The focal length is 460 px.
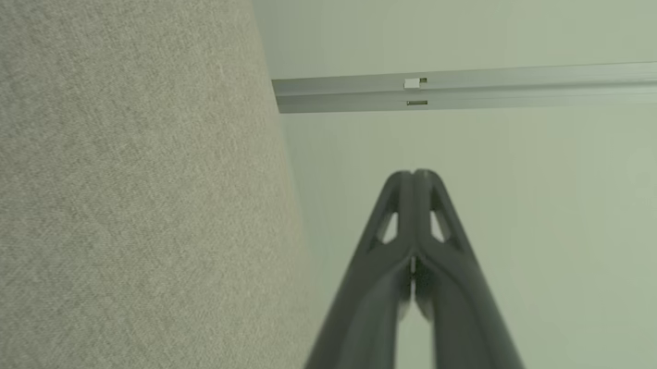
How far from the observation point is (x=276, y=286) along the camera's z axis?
0.39 meters

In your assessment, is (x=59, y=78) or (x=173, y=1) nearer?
(x=59, y=78)

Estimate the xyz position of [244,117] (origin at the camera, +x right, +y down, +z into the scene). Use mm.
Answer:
(-59, -48, 337)

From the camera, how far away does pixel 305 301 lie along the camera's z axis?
472 mm

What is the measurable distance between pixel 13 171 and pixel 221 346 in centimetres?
17.5

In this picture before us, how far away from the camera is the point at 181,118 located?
258 millimetres

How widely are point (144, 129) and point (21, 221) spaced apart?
74 mm

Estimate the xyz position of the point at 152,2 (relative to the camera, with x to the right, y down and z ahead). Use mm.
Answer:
(-86, -91, 233)

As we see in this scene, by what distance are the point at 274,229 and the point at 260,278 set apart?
46 mm

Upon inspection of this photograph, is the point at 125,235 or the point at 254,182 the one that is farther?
the point at 254,182

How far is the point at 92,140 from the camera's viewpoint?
0.20 metres

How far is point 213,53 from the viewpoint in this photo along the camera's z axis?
296 mm

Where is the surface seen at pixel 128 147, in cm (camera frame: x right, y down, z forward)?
(-8.8, -1.7, 21.6)

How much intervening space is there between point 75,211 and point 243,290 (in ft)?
0.53

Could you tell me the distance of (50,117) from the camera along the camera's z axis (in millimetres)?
177

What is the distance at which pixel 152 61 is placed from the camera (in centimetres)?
23.4

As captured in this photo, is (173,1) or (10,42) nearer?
(10,42)

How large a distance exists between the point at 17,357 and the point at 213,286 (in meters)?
0.13

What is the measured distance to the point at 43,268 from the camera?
0.572ft

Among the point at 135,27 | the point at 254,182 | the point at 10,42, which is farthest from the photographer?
the point at 254,182

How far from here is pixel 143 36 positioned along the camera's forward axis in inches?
8.94

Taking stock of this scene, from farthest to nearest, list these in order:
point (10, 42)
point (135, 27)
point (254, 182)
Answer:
point (254, 182)
point (135, 27)
point (10, 42)

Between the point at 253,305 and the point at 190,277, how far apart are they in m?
0.09
